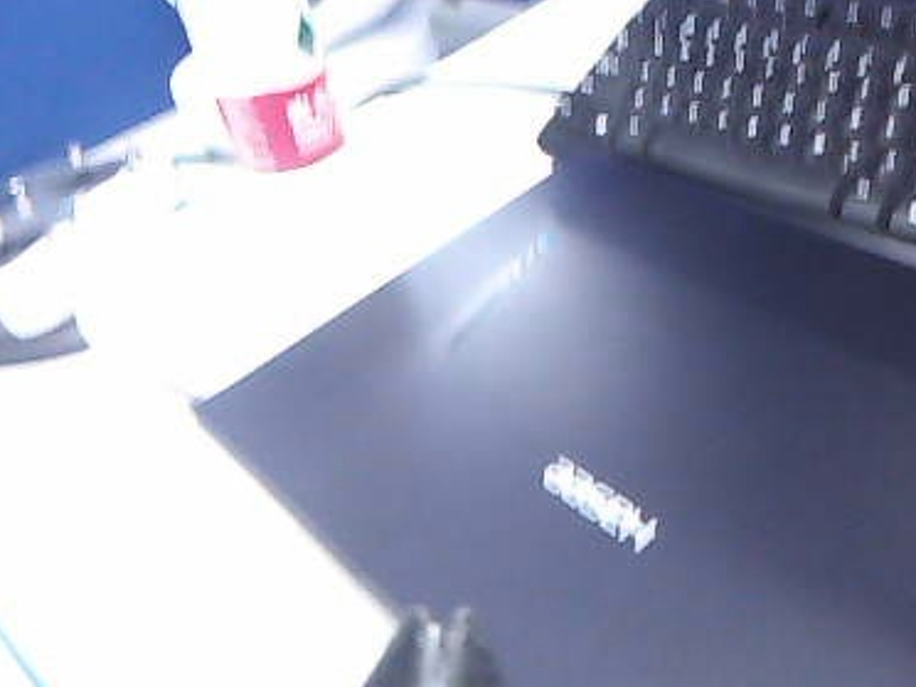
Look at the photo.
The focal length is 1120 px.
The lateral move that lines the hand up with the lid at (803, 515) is 87 mm right.
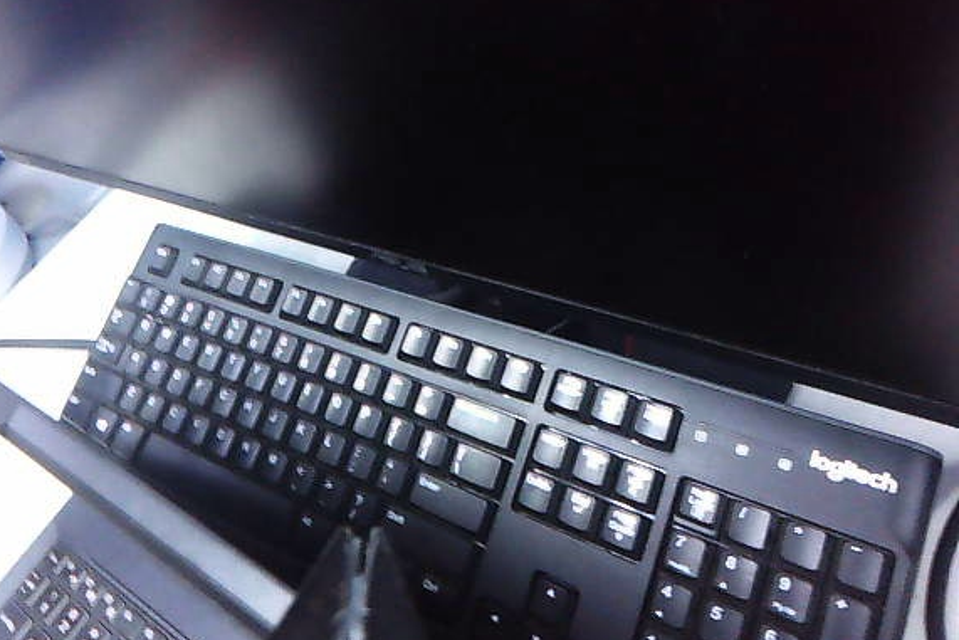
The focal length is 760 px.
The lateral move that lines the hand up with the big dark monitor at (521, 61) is 29 mm right.
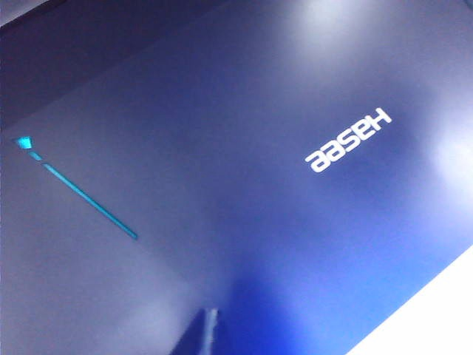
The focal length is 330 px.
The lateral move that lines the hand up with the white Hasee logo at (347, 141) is 61 mm right.
